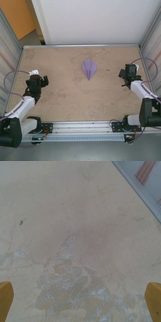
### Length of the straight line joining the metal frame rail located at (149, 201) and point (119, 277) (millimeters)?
166mm.

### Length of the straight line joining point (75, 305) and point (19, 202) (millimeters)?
198mm.

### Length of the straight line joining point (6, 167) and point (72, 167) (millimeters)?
135mm.

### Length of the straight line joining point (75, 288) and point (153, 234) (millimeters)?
160mm.

